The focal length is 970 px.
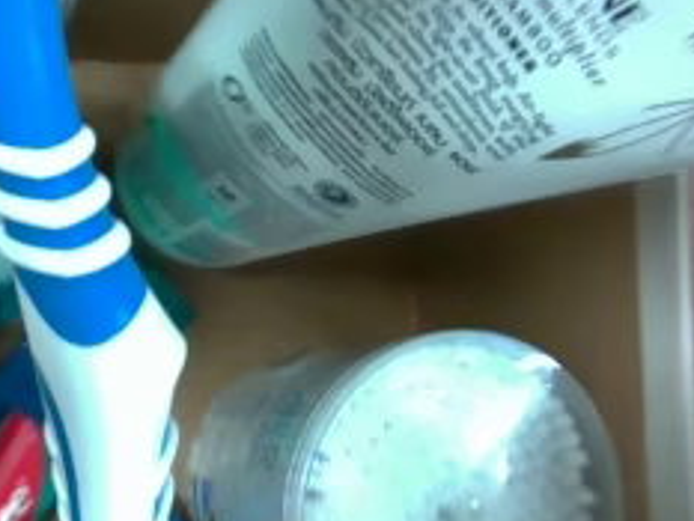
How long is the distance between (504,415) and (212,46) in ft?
0.343

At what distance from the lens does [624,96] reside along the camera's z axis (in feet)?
0.439

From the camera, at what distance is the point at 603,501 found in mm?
230

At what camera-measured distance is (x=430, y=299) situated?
305 millimetres

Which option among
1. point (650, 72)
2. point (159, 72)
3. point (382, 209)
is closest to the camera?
point (650, 72)

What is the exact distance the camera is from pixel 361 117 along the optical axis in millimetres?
158

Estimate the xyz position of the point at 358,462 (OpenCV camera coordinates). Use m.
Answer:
(0.002, 0.043, 0.209)

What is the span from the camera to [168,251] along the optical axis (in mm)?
242

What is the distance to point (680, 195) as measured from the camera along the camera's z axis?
0.741 ft

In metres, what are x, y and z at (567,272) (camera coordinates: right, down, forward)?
(0.050, 0.004, 0.249)

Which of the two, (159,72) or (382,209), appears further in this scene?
(159,72)

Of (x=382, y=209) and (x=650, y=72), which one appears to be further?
(x=382, y=209)

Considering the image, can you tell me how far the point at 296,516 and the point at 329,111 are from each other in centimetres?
8.7

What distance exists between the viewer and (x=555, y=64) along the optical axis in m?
0.135

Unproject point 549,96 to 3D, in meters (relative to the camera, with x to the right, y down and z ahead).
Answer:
(0.025, -0.021, 0.139)

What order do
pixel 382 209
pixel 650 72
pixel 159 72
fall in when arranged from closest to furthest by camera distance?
pixel 650 72, pixel 382 209, pixel 159 72

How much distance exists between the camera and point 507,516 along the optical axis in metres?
0.223

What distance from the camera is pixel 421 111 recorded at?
0.151 metres

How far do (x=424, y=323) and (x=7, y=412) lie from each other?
132 mm

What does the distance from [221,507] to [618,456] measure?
0.304ft

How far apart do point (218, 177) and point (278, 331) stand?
10.3 centimetres

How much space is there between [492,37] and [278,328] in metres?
0.165
